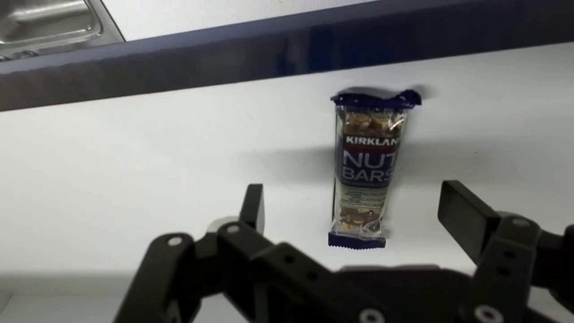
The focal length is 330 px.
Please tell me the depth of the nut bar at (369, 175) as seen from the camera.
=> 20.1 cm
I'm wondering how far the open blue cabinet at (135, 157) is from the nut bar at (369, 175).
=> 16.3 cm
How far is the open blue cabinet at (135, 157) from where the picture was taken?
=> 23.5 cm
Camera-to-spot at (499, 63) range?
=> 16.1 cm
